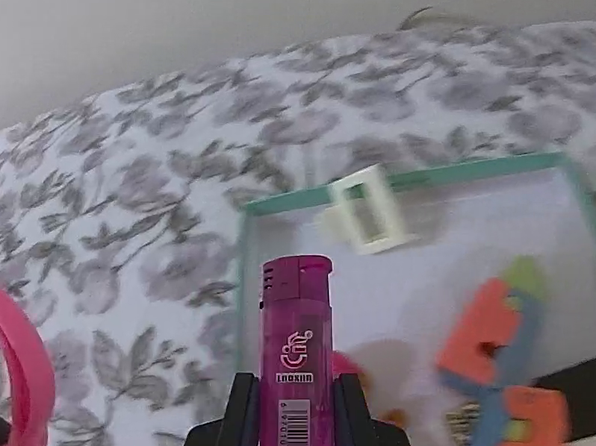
**Question:** With the gripper fingers opening to 0.03 metres, is the cream plastic clip too wide to fit between them? Answer yes or no.
**Answer:** yes

**Question:** Is the translucent magenta plastic lighter a place that the cream plastic clip reaches by moving closer to the camera or farther from the camera?
**Answer:** closer

**Question:** Vertically in the image, from the cream plastic clip to the translucent magenta plastic lighter: up or down?
**Answer:** down

